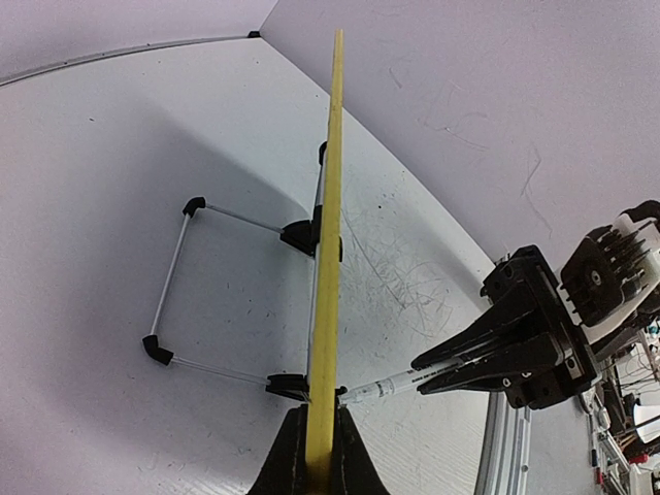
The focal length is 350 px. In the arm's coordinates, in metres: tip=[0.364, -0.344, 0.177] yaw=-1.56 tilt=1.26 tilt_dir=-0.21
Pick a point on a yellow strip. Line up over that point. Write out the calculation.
Yellow strip: at (326, 324)
Spot straight below the gripper: (183, 457)
Offset right in the image ~ -0.013 m (measured in the arm's xy plane; from this camera angle, the point appears right of the landing spot)
Offset up in the image ~ 0.018 m
Image right, in the arm's axes = (cos(yaw), sin(yaw)) = (cos(-1.56), sin(-1.56)) = (0.011, -1.000)
Image up, in the arm's axes = (-sin(yaw), cos(yaw)) = (1.000, 0.011)
Move = offset right * image right + offset up * image up = -0.013 * (0.011, -1.000) + 0.018 * (1.000, 0.011) = (0.018, 0.013) m
New position = tip + move = (0.364, -0.344) + (0.018, 0.013) = (0.382, -0.331) m
Distance to move = sqrt(0.018**2 + 0.013**2) = 0.022 m
Lined up already (within 0.02 m)? 0.022 >= 0.02, so no
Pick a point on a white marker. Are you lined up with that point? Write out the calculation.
White marker: at (410, 378)
Spot straight below the gripper: (183, 457)
Offset right in the image ~ 0.078 m
Offset up in the image ~ 0.037 m
Image right, in the arm's axes = (cos(yaw), sin(yaw)) = (cos(-1.56), sin(-1.56)) = (0.011, -1.000)
Image up, in the arm's axes = (-sin(yaw), cos(yaw)) = (1.000, 0.011)
Move = offset right * image right + offset up * image up = 0.078 * (0.011, -1.000) + 0.037 * (1.000, 0.011) = (0.038, -0.078) m
New position = tip + move = (0.364, -0.344) + (0.038, -0.078) = (0.402, -0.422) m
Distance to move = sqrt(0.038**2 + (-0.078)**2) = 0.087 m
Lined up (within 0.02 m)? 0.087 >= 0.02, so no
